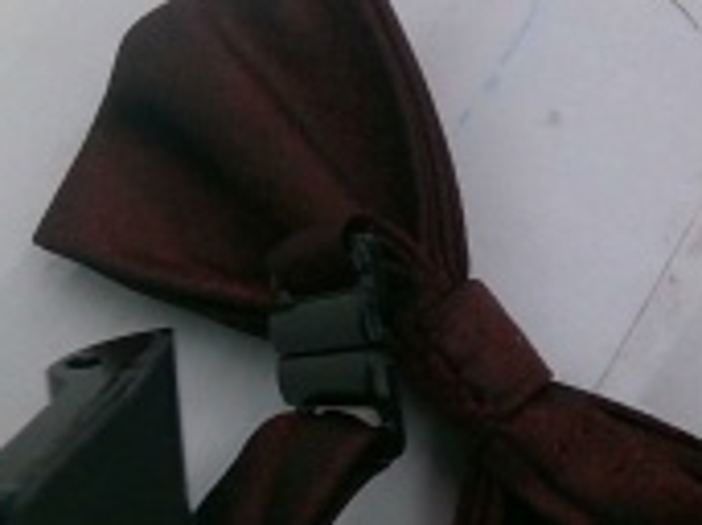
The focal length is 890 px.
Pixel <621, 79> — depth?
13.5cm
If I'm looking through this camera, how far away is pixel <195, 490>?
11.6cm
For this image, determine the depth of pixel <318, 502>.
9.2cm
